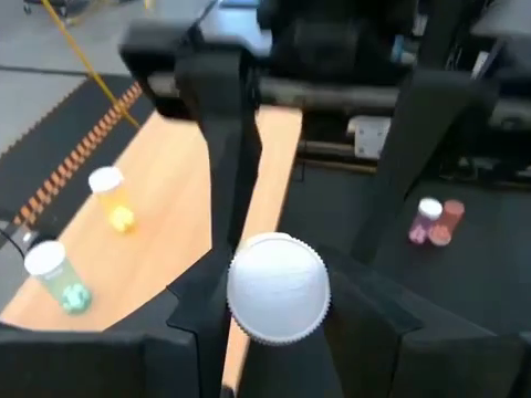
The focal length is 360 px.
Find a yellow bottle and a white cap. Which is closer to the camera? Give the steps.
Yellow bottle: pixel (112, 201), depth ≈ 30.8 cm
White cap: pixel (277, 290), depth ≈ 8.3 cm
Compare the depths: 8.3 < 30.8
Answer: white cap
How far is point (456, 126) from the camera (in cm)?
12.2
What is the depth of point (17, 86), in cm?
272.1
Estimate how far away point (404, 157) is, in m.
0.119
